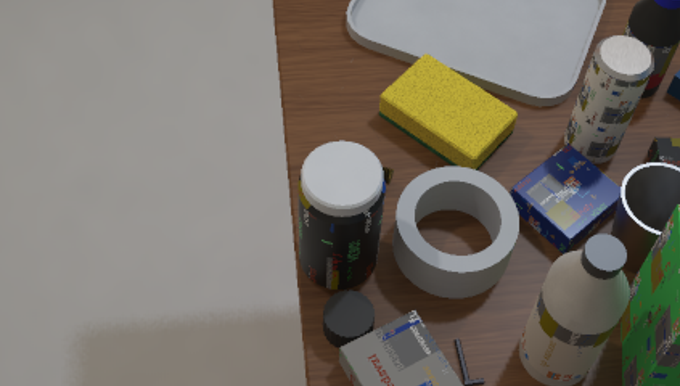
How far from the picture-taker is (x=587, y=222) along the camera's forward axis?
86.7 centimetres

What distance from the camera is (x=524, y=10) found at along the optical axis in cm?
104.1

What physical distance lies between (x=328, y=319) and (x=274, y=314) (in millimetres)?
880

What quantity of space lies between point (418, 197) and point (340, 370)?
16.4 cm

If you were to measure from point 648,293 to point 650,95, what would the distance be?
0.290m

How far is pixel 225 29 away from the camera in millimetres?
2030

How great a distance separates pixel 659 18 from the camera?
35.31 inches

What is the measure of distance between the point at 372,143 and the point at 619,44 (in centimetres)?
25.1

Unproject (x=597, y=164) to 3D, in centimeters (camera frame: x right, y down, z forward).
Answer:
(25.0, -2.7, 93.6)

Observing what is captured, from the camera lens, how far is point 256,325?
1.669 meters

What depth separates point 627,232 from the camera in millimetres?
824

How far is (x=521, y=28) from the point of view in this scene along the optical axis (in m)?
1.027

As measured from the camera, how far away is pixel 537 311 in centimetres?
75.8

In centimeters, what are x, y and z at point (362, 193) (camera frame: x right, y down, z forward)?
(1.7, 0.1, 75.0)
